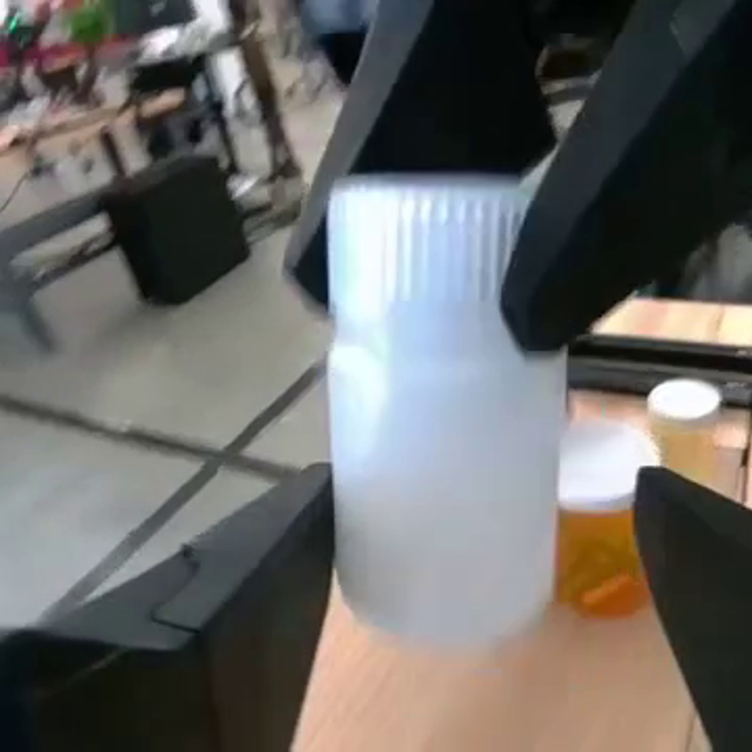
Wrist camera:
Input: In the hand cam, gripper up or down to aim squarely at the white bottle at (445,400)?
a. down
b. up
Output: b
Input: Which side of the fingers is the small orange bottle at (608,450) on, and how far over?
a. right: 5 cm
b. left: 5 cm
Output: a
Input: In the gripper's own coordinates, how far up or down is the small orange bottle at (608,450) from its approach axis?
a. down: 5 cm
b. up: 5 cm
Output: a
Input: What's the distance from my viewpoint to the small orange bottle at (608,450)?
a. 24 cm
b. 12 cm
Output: a
